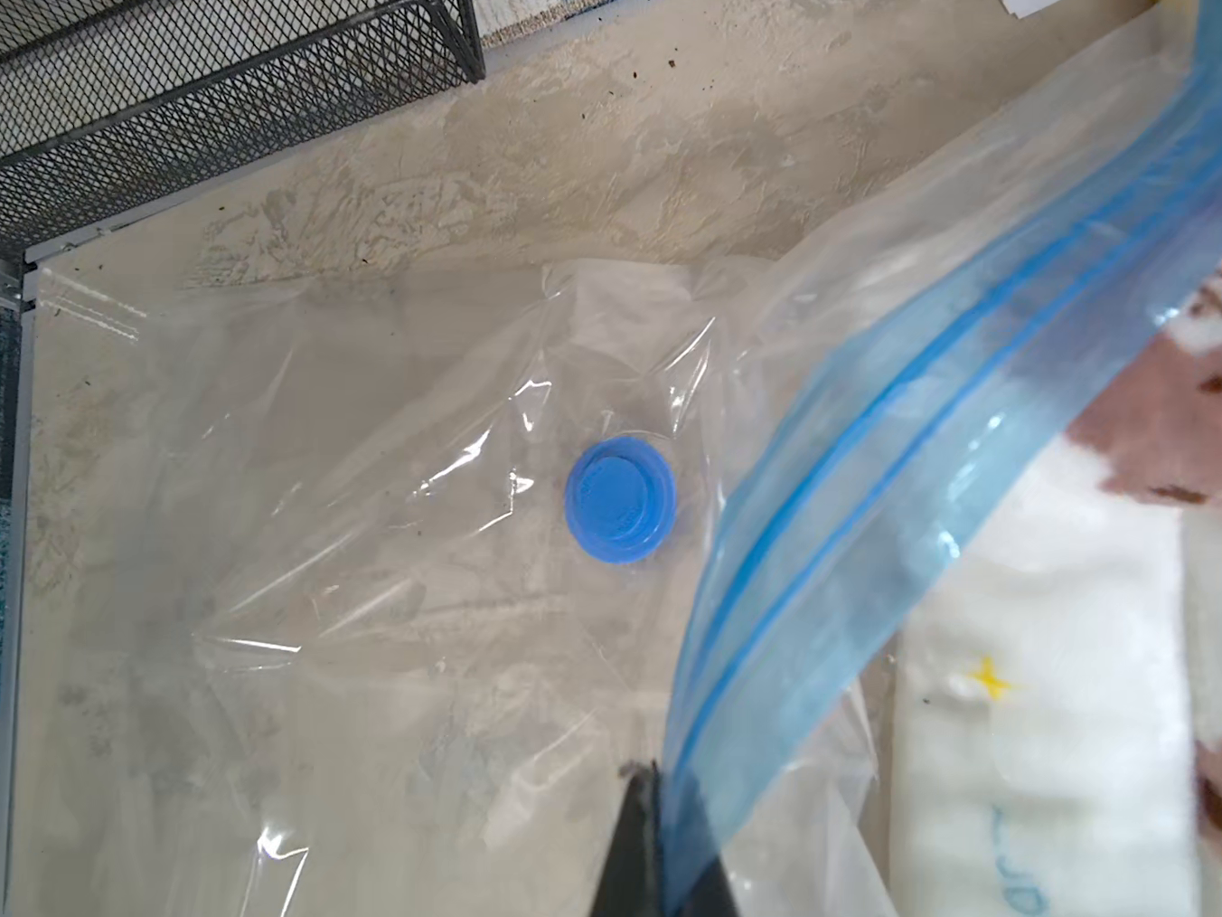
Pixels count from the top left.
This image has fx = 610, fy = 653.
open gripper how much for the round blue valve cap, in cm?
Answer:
5.0
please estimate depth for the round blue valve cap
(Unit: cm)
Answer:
26.7
